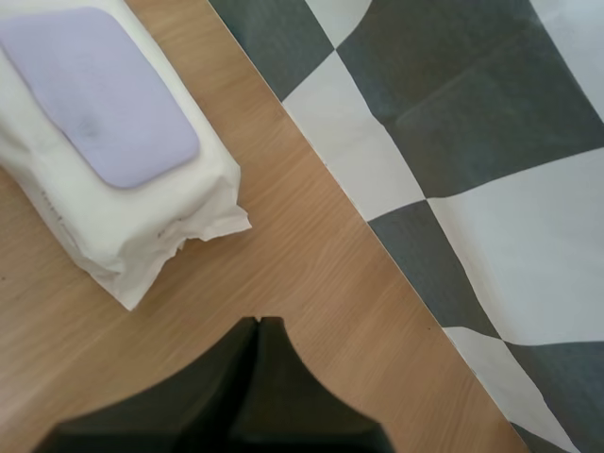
The spot at (129,302) closer than 0.2 m to the lens? Return a boolean.
Answer: false
From the camera, how far is the spot at (459,341), in meters? Roughly is fine.
Answer: Depth: 0.42 m.
Depth of the spot at (432,348) from the viewer, in meters? Roughly is fine.
Answer: Looks like 0.39 m.
How much is the distance from the spot at (459,341) to the spot at (432,348), in meters? Roughly is fine.
Answer: 0.05 m
Checking: how far is the spot at (235,98) from my camera right now, in meters? Roughly is fine.
Answer: About 0.36 m.
